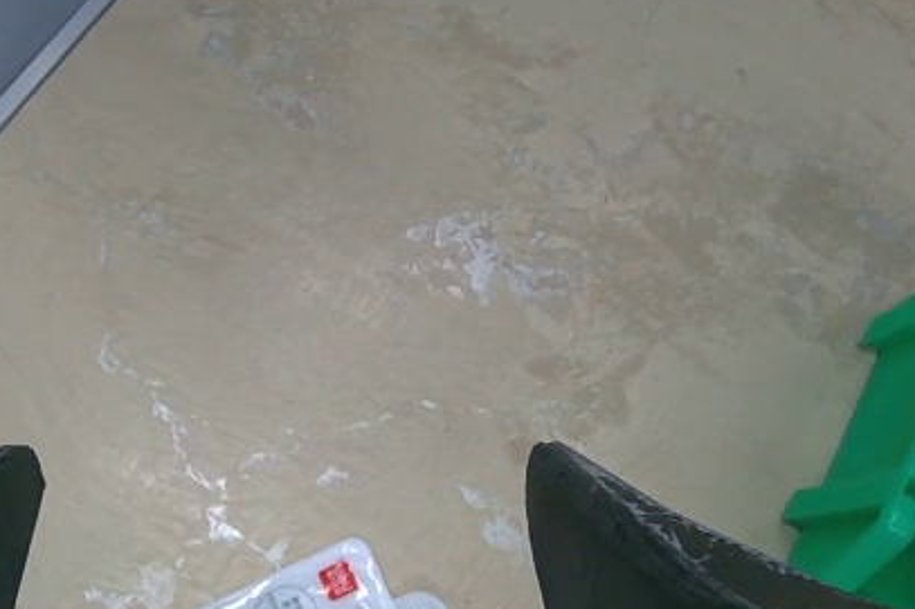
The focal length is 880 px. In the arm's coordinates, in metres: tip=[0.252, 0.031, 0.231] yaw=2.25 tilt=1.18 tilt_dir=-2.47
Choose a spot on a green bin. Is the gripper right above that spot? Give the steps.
Green bin: pixel (873, 529)
Spot straight below the gripper: (294, 563)
Gap right in the picture ≈ 0.196 m
Gap up in the picture ≈ 0.005 m
Picture right, in the arm's axes = (cos(yaw), sin(yaw)) = (cos(2.25), sin(2.25)) = (-0.628, 0.778)
Picture up, in the arm's axes = (-sin(yaw), cos(yaw)) = (-0.778, -0.628)
Move = gap right × picture right + gap up × picture up = 0.196 × (-0.628, 0.778) + 0.005 × (-0.778, -0.628) = (-0.127, 0.149) m
Goal = tip + move = (0.252, 0.031) + (-0.127, 0.149) = (0.125, 0.180) m
Distance to move = √((-0.127)² + 0.149²) = 0.196 m
Lined up (within 0.02 m)? 0.196 ≥ 0.02, so no
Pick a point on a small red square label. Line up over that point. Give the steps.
Small red square label: pixel (340, 580)
Spot straight below the gripper: (294, 563)
Gap right in the picture ≈ 0.019 m
Gap up in the picture ≈ -0.006 m
Picture right, in the arm's axes = (cos(yaw), sin(yaw)) = (cos(2.25), sin(2.25)) = (-0.628, 0.778)
Picture up, in the arm's axes = (-sin(yaw), cos(yaw)) = (-0.778, -0.628)
Move = gap right × picture right + gap up × picture up = 0.019 × (-0.628, 0.778) + (-0.006) × (-0.778, -0.628) = (-0.007, 0.019) m
Goal = tip + move = (0.252, 0.031) + (-0.007, 0.019) = (0.245, 0.050) m
Distance to move = √((-0.007)² + 0.019²) = 0.02025 m
Lined up before the move (within 0.02 m)? 0.02025 ≥ 0.02, so no
